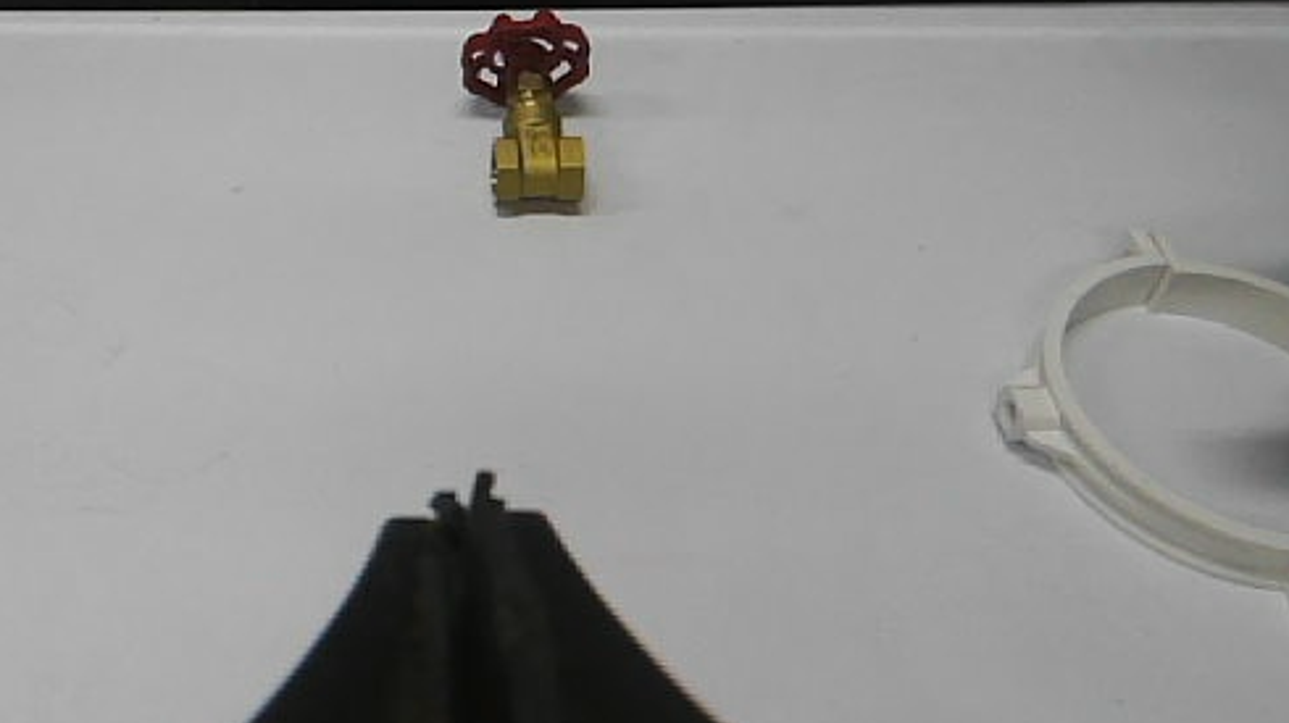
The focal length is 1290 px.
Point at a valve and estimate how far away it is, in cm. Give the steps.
Pixel: (527, 61)
Edge pixels: (526, 19), (526, 201)
Span in pixels = 201 - 19 = 182 px
Actual span ≈ 7.2 cm
Depth = focal length × actual span / span in pixels = 1290 × 7.2 / 182 = 51.0 cm
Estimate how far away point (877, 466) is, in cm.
41.4
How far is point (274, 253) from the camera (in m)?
0.474
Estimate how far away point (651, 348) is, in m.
0.447
